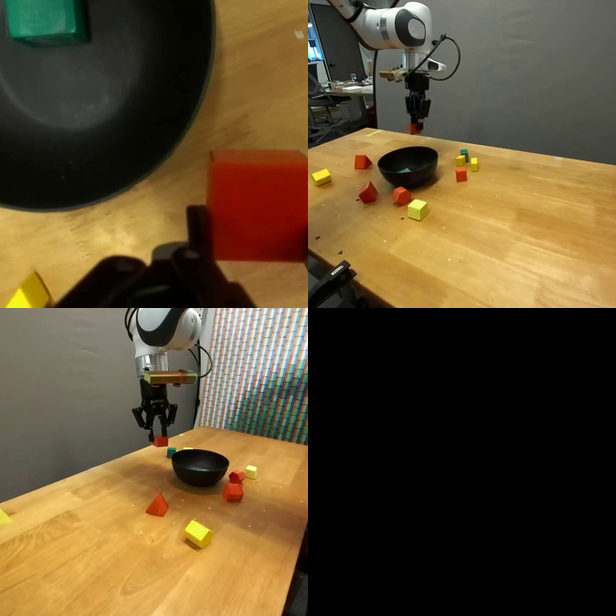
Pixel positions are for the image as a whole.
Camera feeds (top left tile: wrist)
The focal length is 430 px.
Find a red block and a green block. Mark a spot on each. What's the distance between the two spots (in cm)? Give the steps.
Red block: at (260, 205), depth ≈ 14.9 cm
Green block: at (43, 11), depth ≈ 22.5 cm
Difference in the image plane ≈ 14.2 cm
Depth difference = 22.5 − 14.9 = 7.6 cm
Distance = √(difference in the image plane² + depth difference²) = √(14.2² + 7.6²) = 16.1 cm
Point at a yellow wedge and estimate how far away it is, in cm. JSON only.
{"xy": [27, 303], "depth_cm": 26.4}
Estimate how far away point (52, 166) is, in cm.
25.5
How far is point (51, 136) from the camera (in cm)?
26.5
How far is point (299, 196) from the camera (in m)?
0.148
